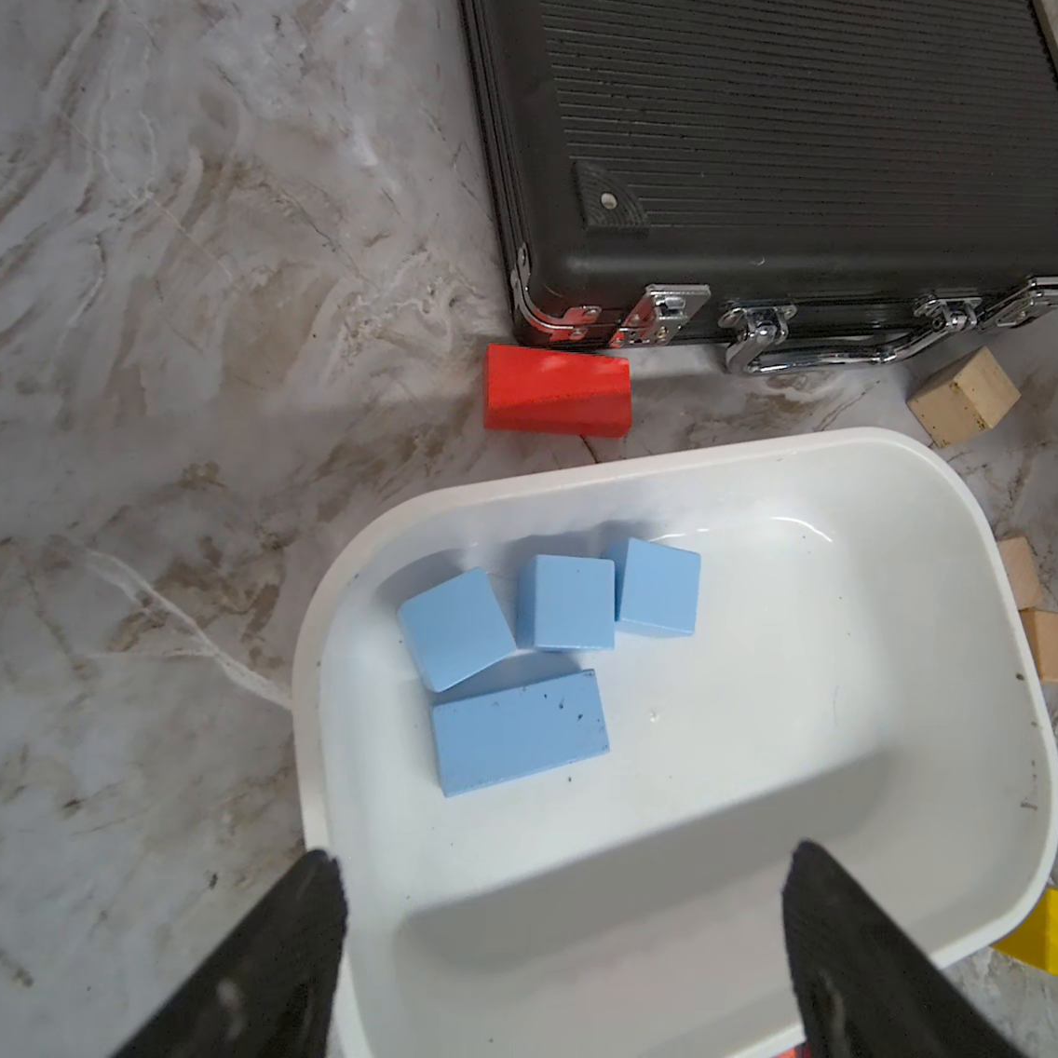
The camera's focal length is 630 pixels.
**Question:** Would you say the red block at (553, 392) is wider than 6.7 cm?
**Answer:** No

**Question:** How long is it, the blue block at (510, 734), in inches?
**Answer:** That's around 2.3 in.

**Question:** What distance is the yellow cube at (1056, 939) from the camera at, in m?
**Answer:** Looks like 0.251 m.

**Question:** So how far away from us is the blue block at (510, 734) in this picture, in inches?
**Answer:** Its depth is about 8.5 in.

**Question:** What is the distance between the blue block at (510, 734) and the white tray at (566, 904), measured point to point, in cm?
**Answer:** approx 6.4 cm

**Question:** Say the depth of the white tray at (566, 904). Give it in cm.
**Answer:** I'd estimate 22.5 cm.

